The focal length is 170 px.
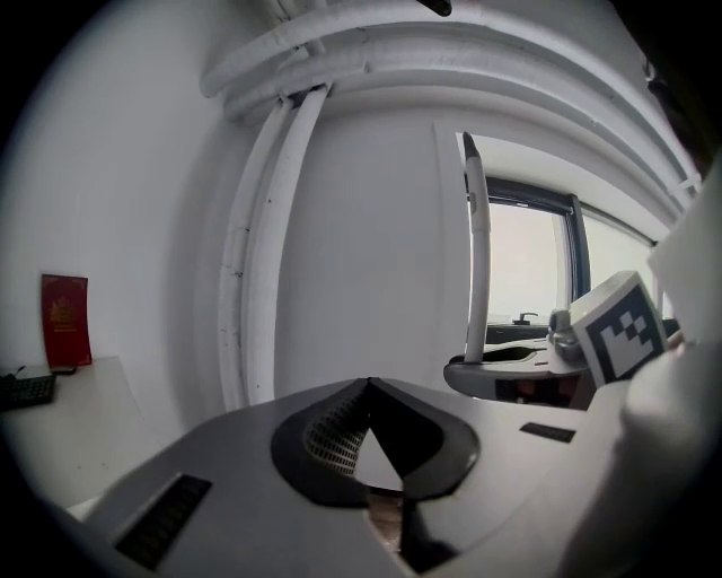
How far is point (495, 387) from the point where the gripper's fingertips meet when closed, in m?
0.105

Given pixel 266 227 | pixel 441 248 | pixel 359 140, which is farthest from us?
pixel 359 140

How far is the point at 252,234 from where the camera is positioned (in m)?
0.484

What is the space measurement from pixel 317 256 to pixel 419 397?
657 millimetres

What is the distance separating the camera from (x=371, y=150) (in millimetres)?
629

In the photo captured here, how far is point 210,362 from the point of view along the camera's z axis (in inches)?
25.61

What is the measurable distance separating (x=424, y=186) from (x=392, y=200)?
137mm

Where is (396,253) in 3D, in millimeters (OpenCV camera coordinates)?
(119, -132, 590)

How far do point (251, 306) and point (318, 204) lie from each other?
1.634 ft

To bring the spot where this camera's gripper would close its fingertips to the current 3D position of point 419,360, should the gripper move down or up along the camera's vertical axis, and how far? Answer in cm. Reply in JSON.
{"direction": "down", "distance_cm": 19.1}

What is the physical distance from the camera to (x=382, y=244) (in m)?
0.603

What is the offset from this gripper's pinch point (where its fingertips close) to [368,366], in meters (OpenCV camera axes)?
(0.012, 0.227, 0.488)

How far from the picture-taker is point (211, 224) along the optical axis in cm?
63.5

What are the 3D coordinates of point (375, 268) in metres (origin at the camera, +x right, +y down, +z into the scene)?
(0.044, -0.081, 0.607)

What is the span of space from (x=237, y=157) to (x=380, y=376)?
1305mm

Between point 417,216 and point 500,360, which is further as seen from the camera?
point 417,216

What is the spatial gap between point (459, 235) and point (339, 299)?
492mm

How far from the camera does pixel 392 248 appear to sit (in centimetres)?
59.4

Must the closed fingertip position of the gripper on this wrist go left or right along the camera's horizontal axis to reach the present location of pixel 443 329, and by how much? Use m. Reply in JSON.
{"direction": "right", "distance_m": 0.261}

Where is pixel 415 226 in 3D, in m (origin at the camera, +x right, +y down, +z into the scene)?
(0.189, -0.231, 0.575)

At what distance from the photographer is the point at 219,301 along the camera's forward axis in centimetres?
49.1

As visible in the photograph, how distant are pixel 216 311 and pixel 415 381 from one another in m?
0.962

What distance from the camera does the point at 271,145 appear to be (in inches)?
19.96

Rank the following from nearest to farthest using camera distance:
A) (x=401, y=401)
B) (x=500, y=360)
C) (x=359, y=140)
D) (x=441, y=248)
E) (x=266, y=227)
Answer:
(x=401, y=401) < (x=500, y=360) < (x=266, y=227) < (x=441, y=248) < (x=359, y=140)

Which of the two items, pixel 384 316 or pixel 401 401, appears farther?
pixel 384 316

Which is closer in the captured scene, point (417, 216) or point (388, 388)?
point (388, 388)

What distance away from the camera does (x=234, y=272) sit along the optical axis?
1.563 ft
